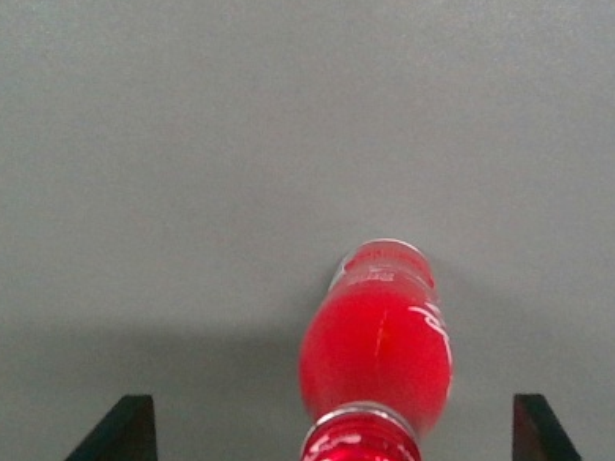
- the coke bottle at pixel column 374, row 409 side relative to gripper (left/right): right
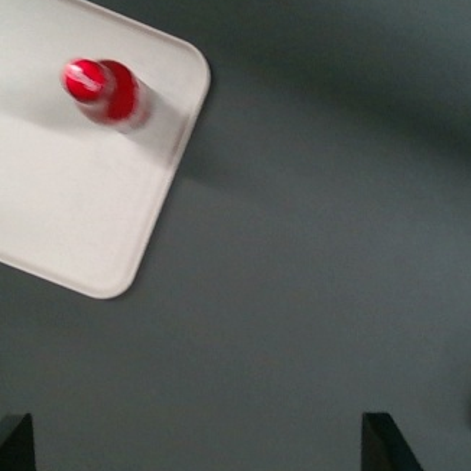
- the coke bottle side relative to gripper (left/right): left
